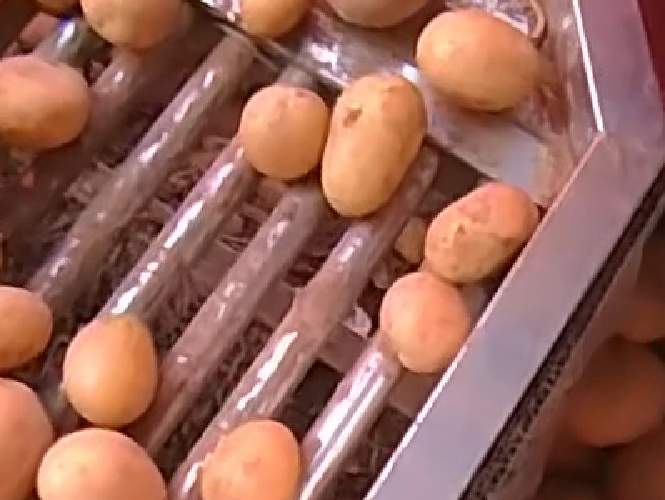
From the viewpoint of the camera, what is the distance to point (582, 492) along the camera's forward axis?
473 millimetres

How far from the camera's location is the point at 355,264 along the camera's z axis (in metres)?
0.420

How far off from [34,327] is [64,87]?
9.4cm

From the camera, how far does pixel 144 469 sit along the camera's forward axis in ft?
1.229

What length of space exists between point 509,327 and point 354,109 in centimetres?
10.5

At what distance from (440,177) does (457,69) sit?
50 millimetres

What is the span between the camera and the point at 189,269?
1.406 ft

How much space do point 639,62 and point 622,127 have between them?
0.026m

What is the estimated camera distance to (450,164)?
434 millimetres

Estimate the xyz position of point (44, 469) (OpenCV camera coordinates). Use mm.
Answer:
(-95, 73, 367)

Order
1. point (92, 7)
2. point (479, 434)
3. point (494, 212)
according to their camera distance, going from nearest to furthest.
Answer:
point (479, 434)
point (494, 212)
point (92, 7)

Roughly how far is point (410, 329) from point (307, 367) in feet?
0.162

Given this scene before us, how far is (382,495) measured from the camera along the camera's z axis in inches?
13.30

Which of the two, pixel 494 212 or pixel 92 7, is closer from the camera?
pixel 494 212

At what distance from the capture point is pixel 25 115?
408 mm

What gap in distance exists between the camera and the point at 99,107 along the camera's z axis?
0.441m

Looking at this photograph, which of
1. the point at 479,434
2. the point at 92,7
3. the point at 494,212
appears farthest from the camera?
the point at 92,7

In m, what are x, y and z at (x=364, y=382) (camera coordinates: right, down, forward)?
(0.012, 0.050, 0.403)

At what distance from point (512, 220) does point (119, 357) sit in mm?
148

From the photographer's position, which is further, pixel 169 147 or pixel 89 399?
pixel 169 147

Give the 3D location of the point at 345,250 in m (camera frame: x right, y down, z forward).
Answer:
(0.005, 0.000, 0.419)

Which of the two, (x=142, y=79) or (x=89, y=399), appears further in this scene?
(x=142, y=79)

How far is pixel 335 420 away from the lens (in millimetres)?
400
